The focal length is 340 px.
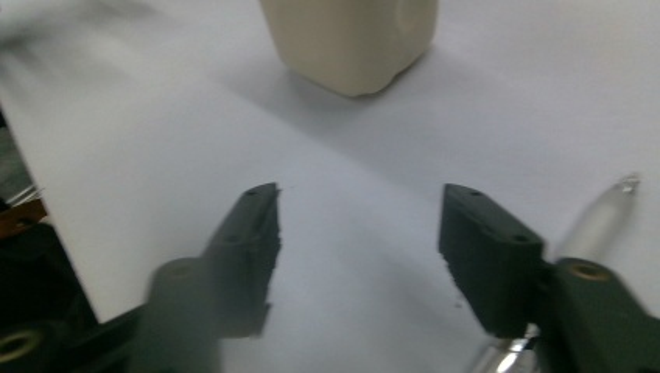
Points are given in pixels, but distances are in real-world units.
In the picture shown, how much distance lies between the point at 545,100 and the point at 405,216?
4.01 inches

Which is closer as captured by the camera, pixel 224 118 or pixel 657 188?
pixel 657 188

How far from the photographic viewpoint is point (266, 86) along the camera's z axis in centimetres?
22.1

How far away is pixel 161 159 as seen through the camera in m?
0.199

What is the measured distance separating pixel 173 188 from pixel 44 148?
0.378 ft

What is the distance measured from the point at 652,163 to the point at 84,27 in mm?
431

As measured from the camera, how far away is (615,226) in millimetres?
134

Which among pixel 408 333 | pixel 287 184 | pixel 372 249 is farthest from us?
pixel 287 184

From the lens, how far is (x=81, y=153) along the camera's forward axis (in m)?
0.215

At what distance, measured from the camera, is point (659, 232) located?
0.430 ft

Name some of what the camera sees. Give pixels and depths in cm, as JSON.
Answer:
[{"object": "pen", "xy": [596, 212], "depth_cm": 13.9}]

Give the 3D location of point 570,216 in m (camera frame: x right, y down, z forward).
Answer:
(0.101, 0.013, 0.140)

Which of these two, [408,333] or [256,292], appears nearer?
[256,292]

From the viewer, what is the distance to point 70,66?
0.280 m

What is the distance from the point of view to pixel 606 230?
0.440ft

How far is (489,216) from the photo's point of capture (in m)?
0.080

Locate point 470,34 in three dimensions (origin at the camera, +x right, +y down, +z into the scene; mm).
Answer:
(91, -97, 216)

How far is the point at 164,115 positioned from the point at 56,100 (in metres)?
0.106
